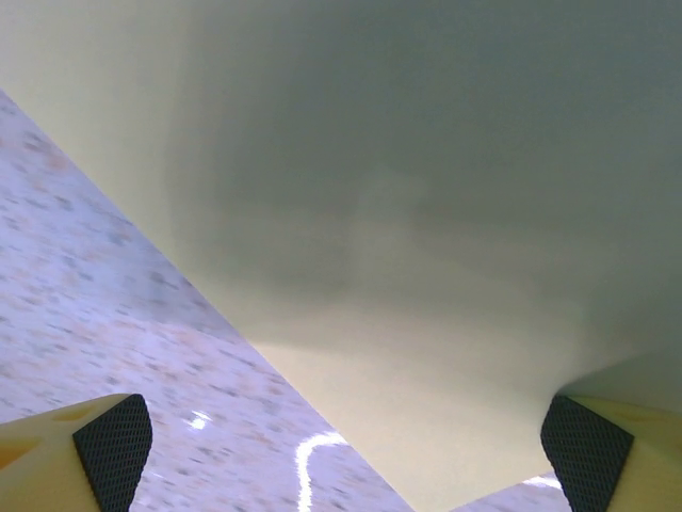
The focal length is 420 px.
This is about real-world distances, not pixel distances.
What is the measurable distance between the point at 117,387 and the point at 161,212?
0.069m

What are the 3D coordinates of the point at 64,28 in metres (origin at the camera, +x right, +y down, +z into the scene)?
(-0.061, -0.051, 0.091)

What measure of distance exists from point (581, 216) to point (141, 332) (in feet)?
0.379

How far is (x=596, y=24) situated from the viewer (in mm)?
63

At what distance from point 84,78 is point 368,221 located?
0.073m

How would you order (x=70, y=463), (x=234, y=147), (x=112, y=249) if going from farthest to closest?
1. (x=112, y=249)
2. (x=234, y=147)
3. (x=70, y=463)

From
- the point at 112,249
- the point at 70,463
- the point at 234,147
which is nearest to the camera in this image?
the point at 70,463

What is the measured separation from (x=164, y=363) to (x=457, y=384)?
84 millimetres

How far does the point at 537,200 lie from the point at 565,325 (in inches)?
1.05

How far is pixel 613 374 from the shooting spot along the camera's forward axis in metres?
0.084

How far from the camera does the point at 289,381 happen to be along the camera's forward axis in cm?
11.0

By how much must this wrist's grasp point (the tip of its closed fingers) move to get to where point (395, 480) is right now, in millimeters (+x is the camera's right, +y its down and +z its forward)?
(13, 25, 19)

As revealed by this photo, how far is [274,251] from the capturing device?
9.6 centimetres

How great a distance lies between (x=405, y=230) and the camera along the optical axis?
0.279 feet

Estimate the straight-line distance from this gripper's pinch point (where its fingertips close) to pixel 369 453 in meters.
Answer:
0.026

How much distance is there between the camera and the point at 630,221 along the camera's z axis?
0.072 meters

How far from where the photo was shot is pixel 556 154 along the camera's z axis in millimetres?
71

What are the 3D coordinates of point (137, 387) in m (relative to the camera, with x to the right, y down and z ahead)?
(-0.065, 0.040, 0.132)

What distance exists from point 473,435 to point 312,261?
0.186 ft

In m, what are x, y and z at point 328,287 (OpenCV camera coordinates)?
(-0.003, 0.006, 0.096)

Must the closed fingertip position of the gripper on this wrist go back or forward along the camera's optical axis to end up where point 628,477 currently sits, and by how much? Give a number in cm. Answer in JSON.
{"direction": "back", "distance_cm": 2.5}

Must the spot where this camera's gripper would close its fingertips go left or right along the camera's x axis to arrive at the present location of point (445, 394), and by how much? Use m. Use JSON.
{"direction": "right", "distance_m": 0.023}

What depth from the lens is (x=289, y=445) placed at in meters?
0.120

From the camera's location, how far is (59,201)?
11.2 centimetres

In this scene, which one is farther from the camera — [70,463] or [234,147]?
[234,147]

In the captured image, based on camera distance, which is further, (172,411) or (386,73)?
(172,411)
